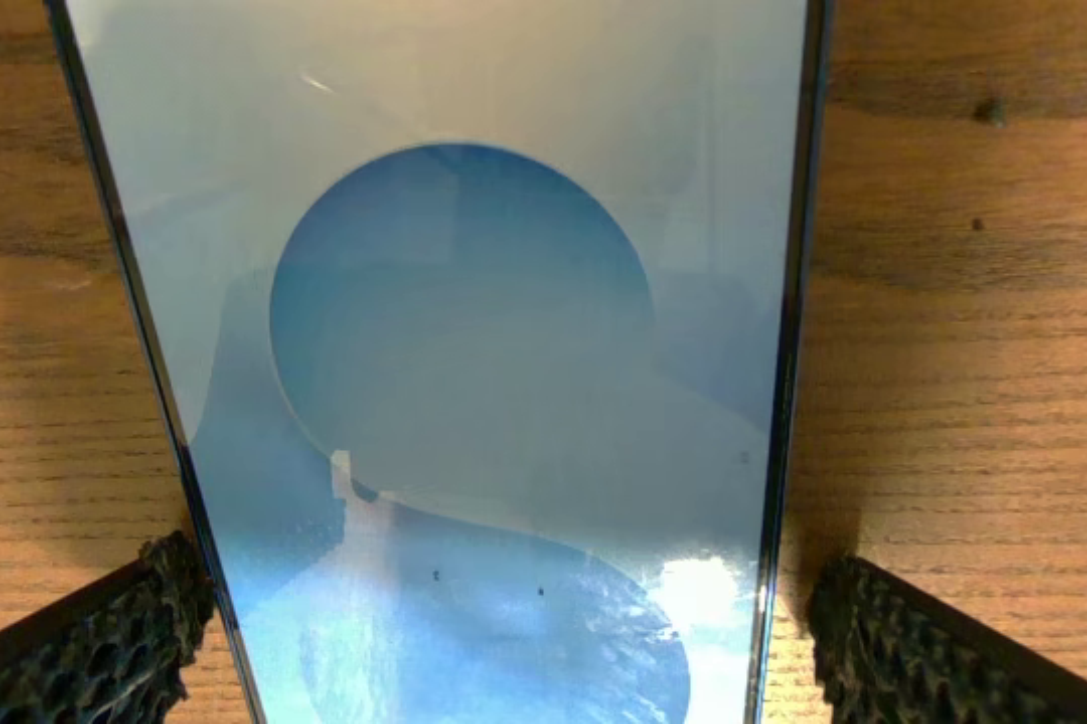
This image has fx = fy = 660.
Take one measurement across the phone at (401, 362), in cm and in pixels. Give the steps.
Actual size: about 7.6 cm
Edge pixels: (149, 362), (794, 362)
Apparent size = 794 - 149 = 645 px
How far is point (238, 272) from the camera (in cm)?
7.2
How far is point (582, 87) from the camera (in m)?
0.064
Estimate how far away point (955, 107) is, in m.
0.072
